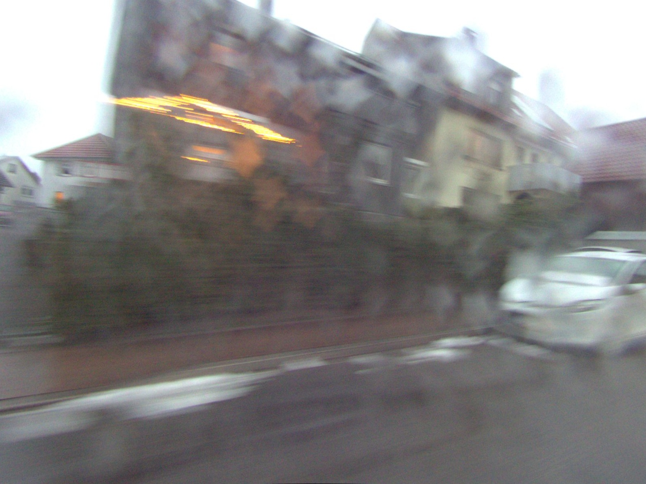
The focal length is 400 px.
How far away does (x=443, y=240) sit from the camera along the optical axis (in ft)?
28.1

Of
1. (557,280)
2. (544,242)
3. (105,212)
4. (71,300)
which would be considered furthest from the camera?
(544,242)

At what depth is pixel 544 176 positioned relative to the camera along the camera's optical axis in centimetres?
1785

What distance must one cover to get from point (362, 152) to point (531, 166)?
10.2 meters

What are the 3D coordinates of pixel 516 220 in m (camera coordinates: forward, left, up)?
(10.20, -4.94, 0.54)

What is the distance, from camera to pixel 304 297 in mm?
6820

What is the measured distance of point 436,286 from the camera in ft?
28.1

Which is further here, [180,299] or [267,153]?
[267,153]

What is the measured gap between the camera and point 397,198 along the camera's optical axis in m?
12.9

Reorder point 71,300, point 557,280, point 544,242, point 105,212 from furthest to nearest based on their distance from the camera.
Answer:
point 544,242
point 557,280
point 105,212
point 71,300

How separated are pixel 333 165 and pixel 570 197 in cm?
682

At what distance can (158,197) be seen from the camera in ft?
18.8

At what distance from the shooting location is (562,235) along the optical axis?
11.4 m

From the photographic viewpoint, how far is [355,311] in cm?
734

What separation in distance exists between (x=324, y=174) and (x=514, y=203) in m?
6.57

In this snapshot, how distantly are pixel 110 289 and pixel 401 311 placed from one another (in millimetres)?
5069

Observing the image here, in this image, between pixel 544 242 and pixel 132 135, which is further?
pixel 544 242

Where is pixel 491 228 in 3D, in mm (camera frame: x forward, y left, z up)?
(9642, -4060, 312)

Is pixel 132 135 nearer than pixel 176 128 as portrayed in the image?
Yes

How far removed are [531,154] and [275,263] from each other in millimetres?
19107

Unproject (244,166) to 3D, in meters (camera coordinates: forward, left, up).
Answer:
(6.66, 1.32, 1.22)

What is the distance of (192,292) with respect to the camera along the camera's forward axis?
18.6 feet

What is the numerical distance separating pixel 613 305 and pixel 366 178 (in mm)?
7491
